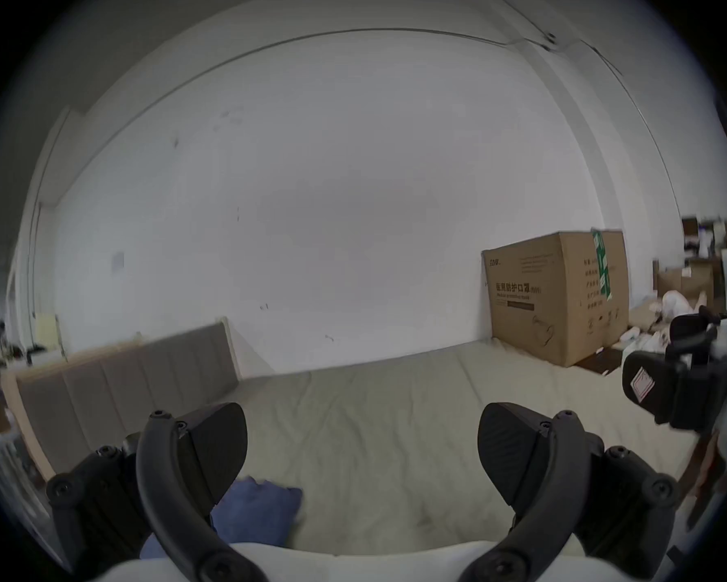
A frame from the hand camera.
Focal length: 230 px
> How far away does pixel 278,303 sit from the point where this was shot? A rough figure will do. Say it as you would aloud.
forty-seven inches
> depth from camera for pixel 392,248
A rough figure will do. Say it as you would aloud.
forty-seven inches
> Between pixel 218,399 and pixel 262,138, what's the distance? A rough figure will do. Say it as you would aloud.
sixty inches
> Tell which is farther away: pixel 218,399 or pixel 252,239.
pixel 252,239
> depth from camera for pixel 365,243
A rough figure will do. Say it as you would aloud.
forty-seven inches
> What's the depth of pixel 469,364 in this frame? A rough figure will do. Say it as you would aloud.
thirty-five inches
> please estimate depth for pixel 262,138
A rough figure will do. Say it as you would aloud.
forty-seven inches
